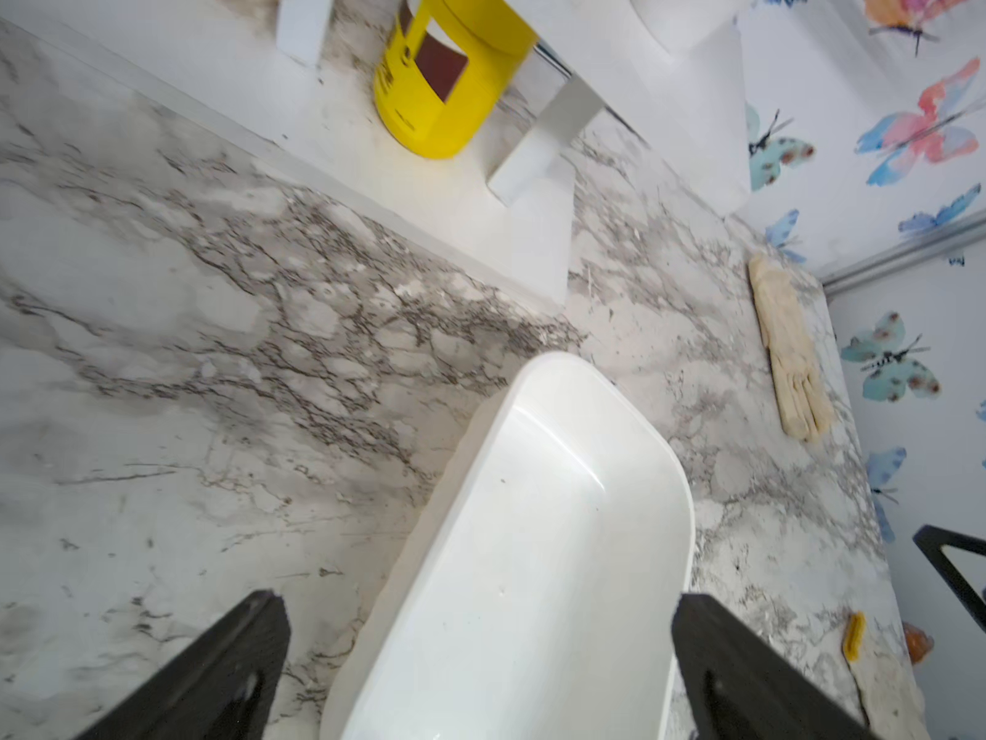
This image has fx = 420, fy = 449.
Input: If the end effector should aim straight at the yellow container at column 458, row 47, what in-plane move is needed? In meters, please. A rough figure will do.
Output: 0.01 to the left and 0.13 up
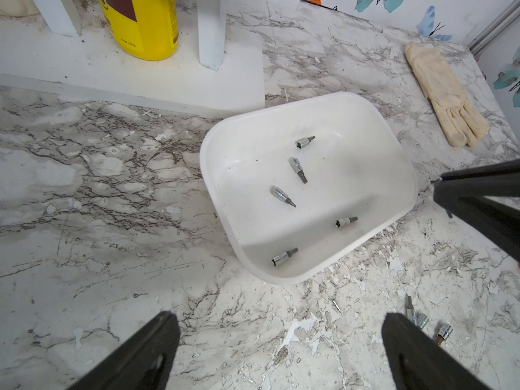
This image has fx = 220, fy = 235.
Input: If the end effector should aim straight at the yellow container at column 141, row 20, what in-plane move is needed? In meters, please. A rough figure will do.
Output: 0.14 to the left and 0.14 up
